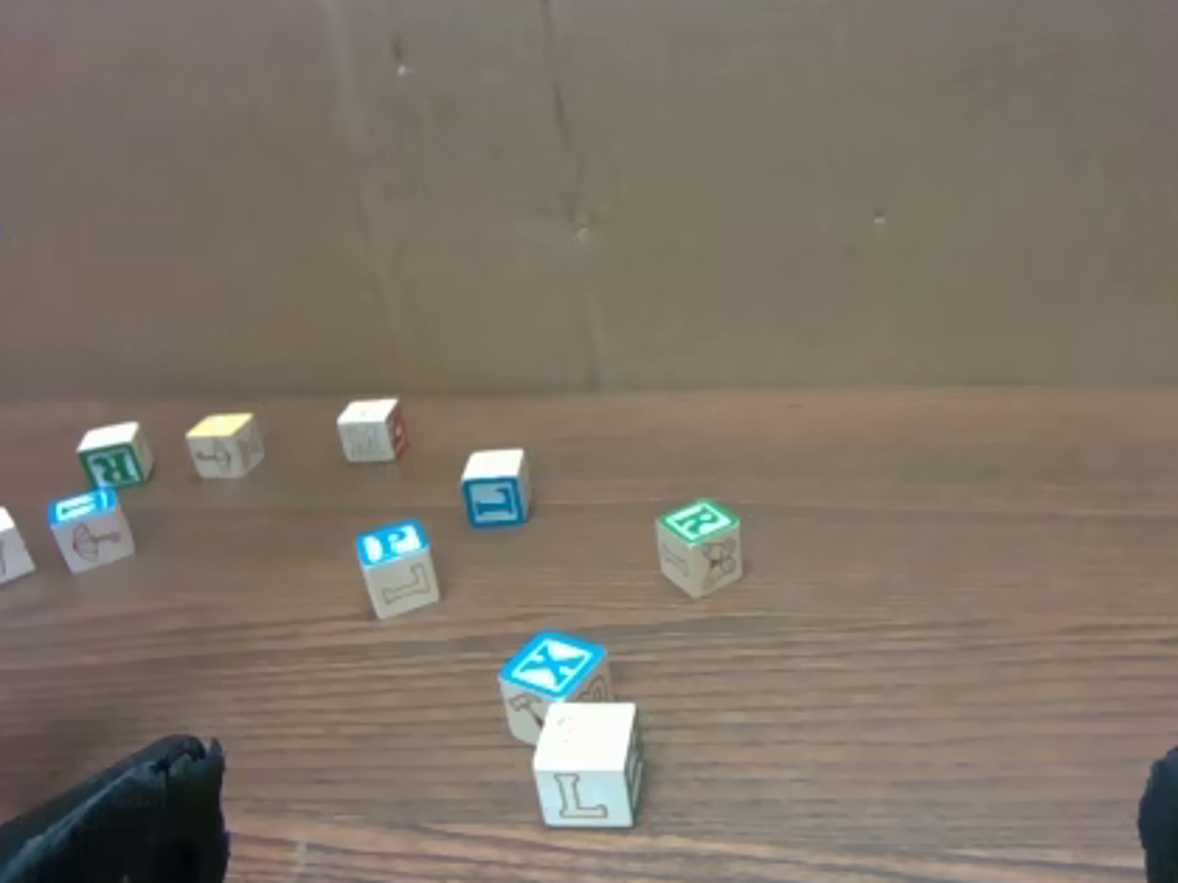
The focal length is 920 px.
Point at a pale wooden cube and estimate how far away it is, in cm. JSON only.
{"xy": [589, 752], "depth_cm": 29.9}
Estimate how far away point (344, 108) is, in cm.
58.2
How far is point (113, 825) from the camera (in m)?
0.074
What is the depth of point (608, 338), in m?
0.630
